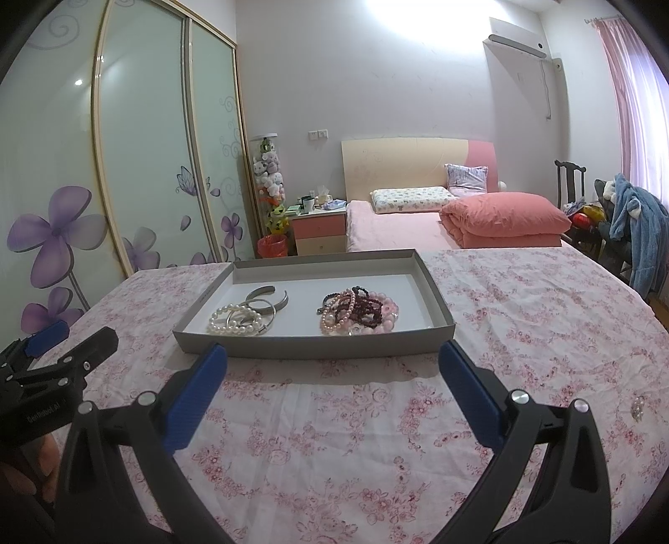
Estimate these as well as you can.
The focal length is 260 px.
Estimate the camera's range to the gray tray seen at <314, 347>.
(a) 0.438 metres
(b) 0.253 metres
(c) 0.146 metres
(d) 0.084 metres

(b)

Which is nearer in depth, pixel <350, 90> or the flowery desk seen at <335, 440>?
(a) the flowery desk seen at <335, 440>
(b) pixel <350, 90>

(a)

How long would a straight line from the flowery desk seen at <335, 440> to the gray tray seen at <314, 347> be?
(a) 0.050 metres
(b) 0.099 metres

(b)

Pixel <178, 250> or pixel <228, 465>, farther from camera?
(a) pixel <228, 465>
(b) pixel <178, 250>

(b)

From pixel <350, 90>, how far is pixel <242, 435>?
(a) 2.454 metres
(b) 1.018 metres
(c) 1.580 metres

(a)

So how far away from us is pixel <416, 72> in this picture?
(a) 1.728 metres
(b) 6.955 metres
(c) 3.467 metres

(a)

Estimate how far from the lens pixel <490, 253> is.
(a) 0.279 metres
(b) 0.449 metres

(b)

